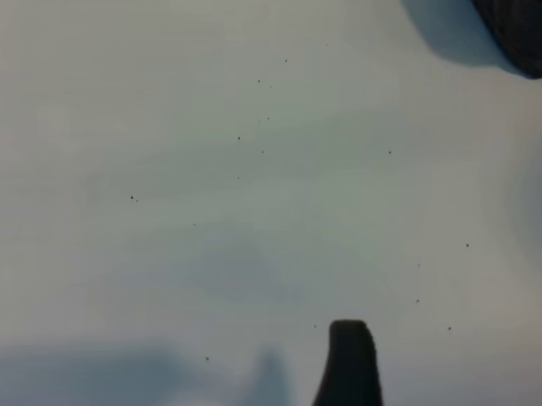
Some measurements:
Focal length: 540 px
depth difference (the spot at x=202, y=117 farther than the spot at x=311, y=272) (cm): 5.3
nearer item, the spot at x=274, y=121 vs the spot at x=459, y=277: spot at x=459, y=277
the spot at x=439, y=102 distance from lens (cm): 39.0
